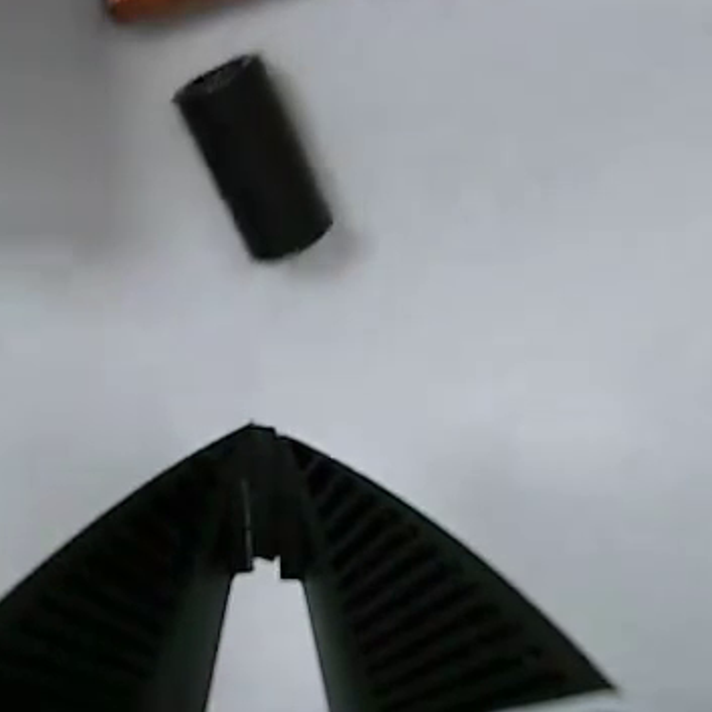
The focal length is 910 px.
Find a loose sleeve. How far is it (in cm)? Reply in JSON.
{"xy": [253, 156], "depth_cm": 16.7}
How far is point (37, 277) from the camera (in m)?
0.190
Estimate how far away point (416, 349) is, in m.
0.196
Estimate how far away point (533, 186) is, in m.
0.182
